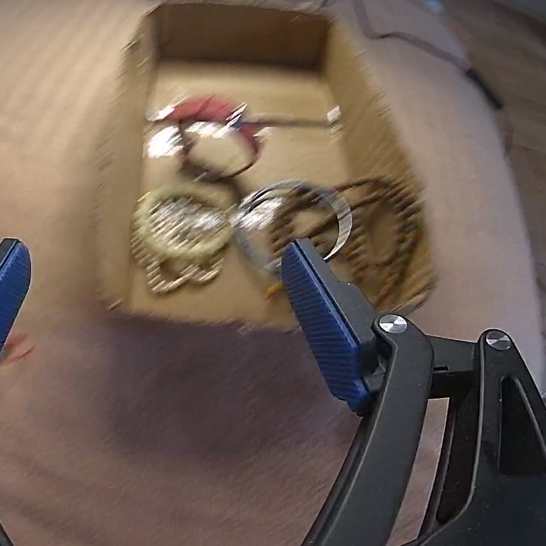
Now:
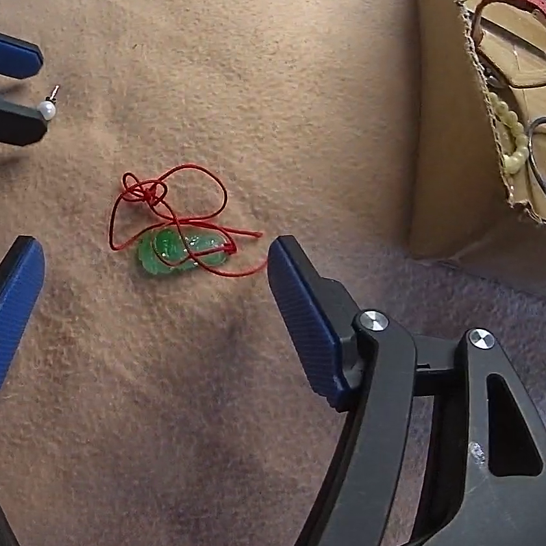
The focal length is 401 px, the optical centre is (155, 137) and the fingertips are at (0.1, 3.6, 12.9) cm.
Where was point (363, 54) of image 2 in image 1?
[85, 197]
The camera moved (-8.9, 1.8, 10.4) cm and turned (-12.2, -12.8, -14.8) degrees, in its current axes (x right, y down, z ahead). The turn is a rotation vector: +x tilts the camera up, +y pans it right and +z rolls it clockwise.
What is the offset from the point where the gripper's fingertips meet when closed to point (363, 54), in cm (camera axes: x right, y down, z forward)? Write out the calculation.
Match in image 1: (85, 197)
Lens distortion: too large to triangulate
Depth by eye: about 17.7 cm
Right of the camera: about 10.4 cm
Down from the camera: about -4.1 cm
Offset = (right, down, depth) - fingertips = (10.4, -4.1, 17.7) - (0.1, 3.6, 12.9) = (10.3, -7.7, 4.8) cm
Would closing now pinch that exact spot? no
